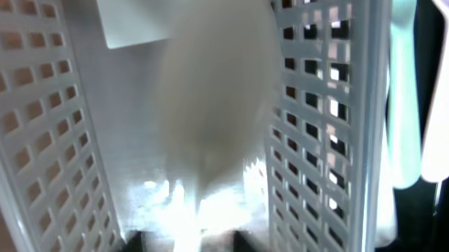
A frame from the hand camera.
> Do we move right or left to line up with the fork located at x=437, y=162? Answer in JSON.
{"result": "right"}
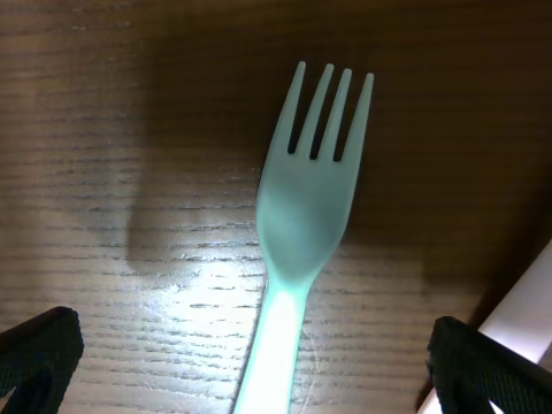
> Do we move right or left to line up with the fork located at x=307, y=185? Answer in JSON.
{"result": "right"}
